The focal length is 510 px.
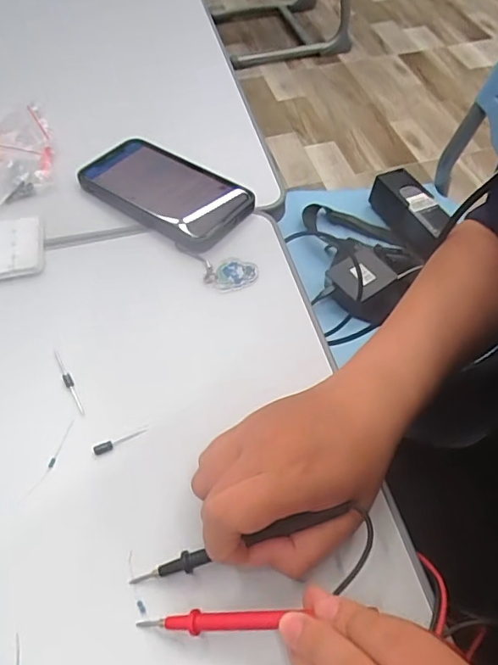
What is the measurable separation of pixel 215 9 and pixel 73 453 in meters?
1.722

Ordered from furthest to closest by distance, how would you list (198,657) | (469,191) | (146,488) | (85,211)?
(469,191) → (85,211) → (146,488) → (198,657)

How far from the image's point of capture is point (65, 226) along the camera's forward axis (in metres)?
0.424

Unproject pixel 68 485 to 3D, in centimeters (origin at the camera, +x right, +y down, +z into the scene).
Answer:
(-10.6, 8.9, 30.0)

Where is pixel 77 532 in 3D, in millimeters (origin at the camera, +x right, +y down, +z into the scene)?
(-95, 110, 284)

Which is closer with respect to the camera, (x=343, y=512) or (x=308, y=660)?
(x=308, y=660)

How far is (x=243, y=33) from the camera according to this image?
1623mm

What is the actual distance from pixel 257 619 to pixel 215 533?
48 millimetres

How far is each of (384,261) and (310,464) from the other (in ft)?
1.730

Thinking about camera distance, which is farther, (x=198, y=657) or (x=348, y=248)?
(x=348, y=248)

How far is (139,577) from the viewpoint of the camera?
0.892 feet

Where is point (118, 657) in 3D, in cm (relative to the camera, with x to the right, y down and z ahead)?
(-6.4, 16.1, 25.4)

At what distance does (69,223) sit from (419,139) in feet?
4.042

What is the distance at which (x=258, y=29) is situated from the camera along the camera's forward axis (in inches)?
63.66

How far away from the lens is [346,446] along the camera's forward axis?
0.852 feet

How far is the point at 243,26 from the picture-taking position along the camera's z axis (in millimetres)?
1617

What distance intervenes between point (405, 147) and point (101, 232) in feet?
3.891

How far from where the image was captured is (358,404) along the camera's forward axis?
280 mm

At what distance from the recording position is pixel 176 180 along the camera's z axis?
459 millimetres

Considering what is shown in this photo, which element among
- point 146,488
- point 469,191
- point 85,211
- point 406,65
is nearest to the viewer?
point 146,488

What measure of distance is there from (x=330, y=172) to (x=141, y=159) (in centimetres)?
103.7

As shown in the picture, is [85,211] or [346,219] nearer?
[85,211]

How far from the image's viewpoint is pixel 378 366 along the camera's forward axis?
30.1cm
